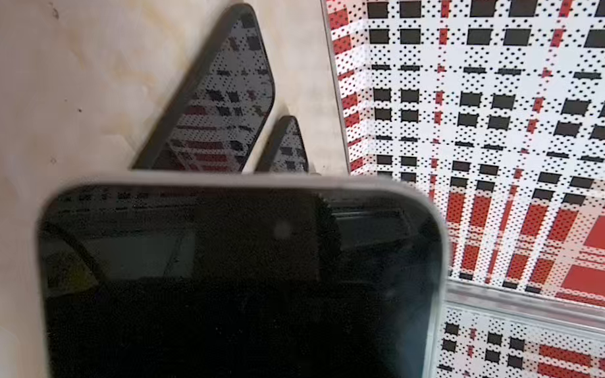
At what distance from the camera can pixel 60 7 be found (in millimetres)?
164

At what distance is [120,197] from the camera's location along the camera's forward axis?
73mm

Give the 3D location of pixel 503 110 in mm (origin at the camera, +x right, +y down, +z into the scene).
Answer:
(222, -79, 564)

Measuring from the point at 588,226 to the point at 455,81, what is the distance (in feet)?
0.932

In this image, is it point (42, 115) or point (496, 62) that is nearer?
point (42, 115)

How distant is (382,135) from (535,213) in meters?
0.237

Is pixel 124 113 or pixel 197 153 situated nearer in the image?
pixel 124 113

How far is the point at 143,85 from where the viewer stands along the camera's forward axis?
0.694 ft

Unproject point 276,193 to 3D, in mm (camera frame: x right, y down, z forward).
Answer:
(-5, 1, 77)

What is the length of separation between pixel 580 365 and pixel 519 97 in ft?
1.596

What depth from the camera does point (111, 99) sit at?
192 millimetres

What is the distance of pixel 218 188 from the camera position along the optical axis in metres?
0.075

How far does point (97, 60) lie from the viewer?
184 millimetres

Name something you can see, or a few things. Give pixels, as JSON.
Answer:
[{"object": "phone", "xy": [237, 352]}]

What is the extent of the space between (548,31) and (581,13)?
0.089 ft

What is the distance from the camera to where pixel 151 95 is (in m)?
0.217

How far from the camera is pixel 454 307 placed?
0.847 metres

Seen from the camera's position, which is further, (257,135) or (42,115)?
(257,135)
